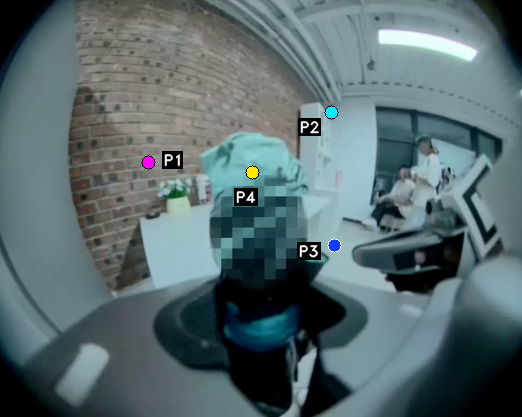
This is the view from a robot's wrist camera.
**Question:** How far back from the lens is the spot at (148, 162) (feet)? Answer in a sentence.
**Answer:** The depth is 1.7ft.

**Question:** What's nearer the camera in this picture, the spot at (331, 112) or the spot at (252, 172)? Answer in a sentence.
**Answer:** The spot at (252, 172) is the nearer one.

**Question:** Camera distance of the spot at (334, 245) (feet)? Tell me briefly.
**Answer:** Roughly 5.2ft from the viewpoint.

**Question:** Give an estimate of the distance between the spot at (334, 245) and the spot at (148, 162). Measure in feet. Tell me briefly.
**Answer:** About 6.7ft, straight-line.

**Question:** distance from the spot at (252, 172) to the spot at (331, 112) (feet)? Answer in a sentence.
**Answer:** It's about 10.6ft.

